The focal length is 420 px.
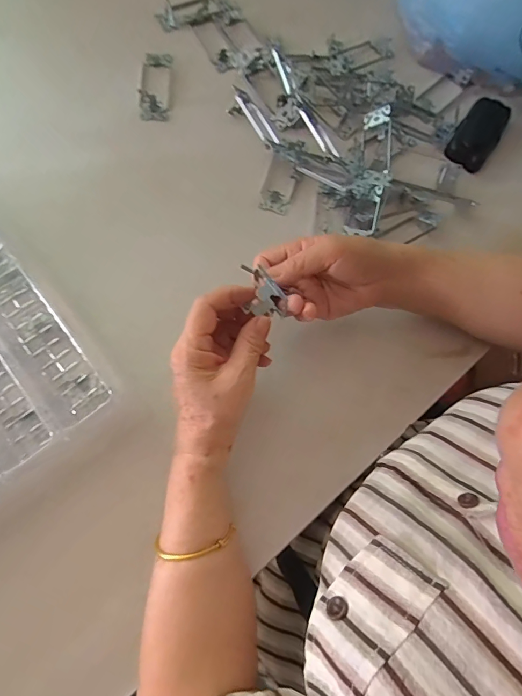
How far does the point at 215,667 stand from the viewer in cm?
30.7

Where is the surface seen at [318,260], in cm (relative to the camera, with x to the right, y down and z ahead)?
(5.1, -7.7, 37.2)

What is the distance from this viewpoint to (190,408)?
0.34 m

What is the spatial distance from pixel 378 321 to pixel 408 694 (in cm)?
32.8

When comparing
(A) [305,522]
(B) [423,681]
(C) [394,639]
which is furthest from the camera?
(A) [305,522]

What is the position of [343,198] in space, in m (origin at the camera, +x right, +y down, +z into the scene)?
(0.098, -0.178, 0.500)

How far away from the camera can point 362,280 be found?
393 millimetres

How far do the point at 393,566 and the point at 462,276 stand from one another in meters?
0.28

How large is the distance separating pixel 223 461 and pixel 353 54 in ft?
1.80

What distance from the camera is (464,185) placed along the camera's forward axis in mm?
512

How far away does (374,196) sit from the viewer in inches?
18.92

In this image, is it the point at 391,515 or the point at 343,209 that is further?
the point at 343,209

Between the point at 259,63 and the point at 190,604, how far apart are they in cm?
60.5

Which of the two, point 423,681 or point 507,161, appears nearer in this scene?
point 423,681

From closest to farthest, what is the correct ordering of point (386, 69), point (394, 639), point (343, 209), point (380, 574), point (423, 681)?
point (423, 681) → point (394, 639) → point (380, 574) → point (343, 209) → point (386, 69)

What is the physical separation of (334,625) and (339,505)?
192 millimetres

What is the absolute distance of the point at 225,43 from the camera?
1.828 feet

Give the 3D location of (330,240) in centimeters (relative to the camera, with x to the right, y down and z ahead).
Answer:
(6.1, -9.4, 36.8)

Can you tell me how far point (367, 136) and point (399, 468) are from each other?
0.42m

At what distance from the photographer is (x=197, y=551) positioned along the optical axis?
0.33 m

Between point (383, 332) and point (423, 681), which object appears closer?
point (423, 681)

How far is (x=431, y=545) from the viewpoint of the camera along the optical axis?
24.6cm

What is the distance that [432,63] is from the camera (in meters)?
0.55
